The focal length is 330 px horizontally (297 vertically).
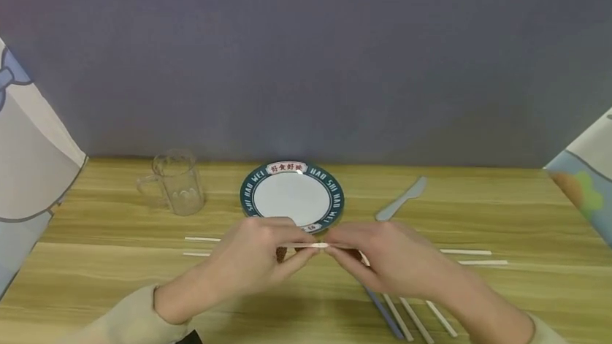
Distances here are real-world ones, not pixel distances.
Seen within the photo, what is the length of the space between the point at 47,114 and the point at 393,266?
624 mm

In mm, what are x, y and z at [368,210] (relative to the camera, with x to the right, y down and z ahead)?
(115, 81, 666)

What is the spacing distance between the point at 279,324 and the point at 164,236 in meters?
0.255

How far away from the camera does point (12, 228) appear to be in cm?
47.4

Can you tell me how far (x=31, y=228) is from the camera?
52.1 centimetres

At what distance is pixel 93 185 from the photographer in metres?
0.628

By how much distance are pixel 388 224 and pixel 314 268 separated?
266mm

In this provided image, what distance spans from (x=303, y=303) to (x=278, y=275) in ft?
0.630

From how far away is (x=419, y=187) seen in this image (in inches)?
28.33

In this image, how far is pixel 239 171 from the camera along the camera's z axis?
2.367 ft

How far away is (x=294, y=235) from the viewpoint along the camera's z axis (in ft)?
1.212

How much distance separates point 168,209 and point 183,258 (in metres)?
0.116

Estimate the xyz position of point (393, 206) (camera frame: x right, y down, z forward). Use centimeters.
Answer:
(16.3, 7.3, 68.0)

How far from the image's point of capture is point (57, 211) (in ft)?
1.891

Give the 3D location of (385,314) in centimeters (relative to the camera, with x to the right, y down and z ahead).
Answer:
(11.4, 23.2, 53.1)

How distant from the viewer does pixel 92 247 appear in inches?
21.08

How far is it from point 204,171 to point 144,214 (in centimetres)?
16.4

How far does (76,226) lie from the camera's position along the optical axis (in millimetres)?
560
